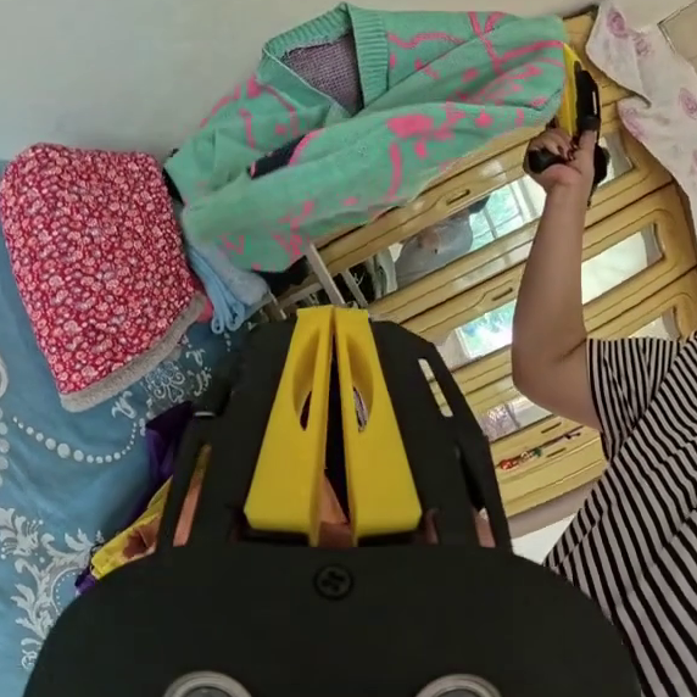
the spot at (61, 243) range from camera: 43.6 centimeters.
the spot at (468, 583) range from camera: 5.0 centimeters.
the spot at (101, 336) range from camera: 50.1 centimeters.
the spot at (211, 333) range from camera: 89.2 centimeters.
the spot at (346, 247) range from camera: 125.2 centimeters.
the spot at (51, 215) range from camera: 41.0 centimeters.
